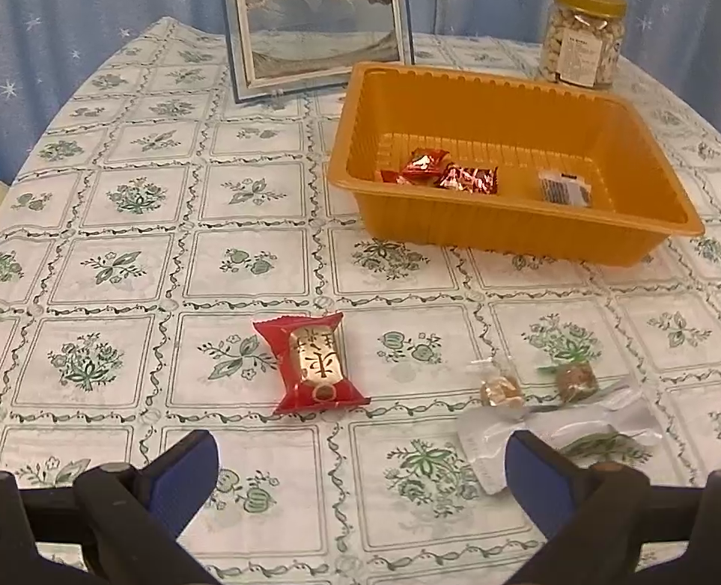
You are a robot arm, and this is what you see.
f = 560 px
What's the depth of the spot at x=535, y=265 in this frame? 15.8in
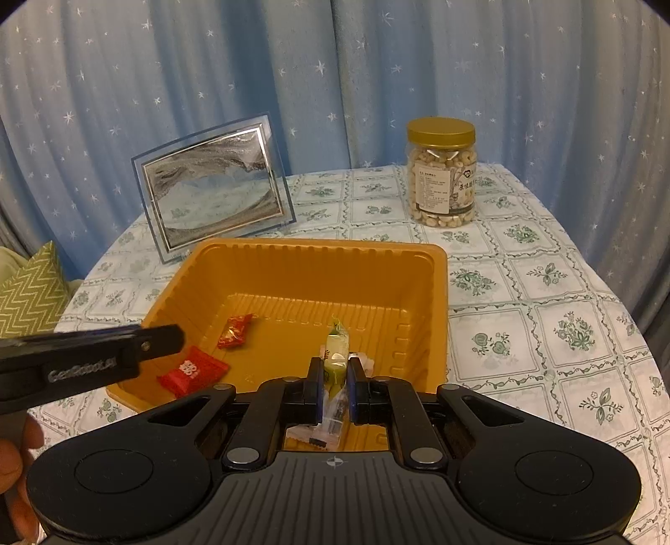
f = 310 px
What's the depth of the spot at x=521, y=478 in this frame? 1.7in
